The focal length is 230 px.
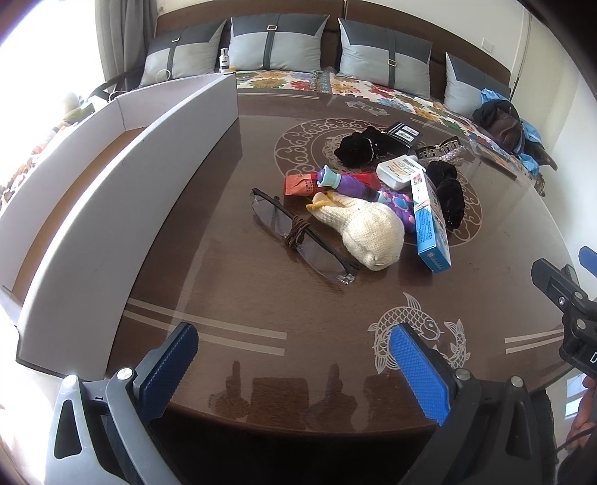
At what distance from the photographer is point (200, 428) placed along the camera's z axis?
0.133 m

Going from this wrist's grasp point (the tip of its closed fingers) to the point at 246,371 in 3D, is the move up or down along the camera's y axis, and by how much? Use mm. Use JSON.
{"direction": "down", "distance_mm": 52}

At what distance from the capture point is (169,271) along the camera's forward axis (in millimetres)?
202

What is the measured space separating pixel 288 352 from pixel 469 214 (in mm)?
335

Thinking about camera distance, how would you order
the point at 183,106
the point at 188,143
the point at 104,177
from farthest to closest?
1. the point at 188,143
2. the point at 183,106
3. the point at 104,177

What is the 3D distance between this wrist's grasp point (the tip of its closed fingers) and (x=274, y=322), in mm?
57

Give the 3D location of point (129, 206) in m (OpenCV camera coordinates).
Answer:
(-0.148, -0.048, 0.167)

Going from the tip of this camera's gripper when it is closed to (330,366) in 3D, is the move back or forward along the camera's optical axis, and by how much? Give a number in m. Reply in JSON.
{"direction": "forward", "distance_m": 0.034}

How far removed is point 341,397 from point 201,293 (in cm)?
14.7

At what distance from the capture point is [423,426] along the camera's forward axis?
0.431 ft

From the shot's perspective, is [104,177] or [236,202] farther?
[236,202]

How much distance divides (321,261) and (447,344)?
0.151 m

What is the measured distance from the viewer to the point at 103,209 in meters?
0.134

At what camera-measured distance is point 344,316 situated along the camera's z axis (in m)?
0.188

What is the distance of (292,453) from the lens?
131 mm

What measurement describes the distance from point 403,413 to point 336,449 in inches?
2.43

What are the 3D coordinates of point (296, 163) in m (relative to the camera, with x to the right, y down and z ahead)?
(0.007, -0.133, 0.302)

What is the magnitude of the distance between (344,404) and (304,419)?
0.032 metres

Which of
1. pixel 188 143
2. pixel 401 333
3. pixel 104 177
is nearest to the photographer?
pixel 401 333

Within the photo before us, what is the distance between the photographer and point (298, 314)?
188 mm

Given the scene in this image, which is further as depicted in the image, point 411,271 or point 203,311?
point 411,271

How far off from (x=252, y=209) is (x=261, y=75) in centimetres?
105.5

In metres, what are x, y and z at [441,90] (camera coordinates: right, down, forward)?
(0.960, -1.077, 0.931)

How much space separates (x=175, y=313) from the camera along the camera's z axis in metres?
0.181

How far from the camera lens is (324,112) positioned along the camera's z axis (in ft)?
1.391

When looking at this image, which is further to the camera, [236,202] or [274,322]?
[236,202]

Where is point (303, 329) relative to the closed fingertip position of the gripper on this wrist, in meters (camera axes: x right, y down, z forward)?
(0.009, 0.023, 0.050)
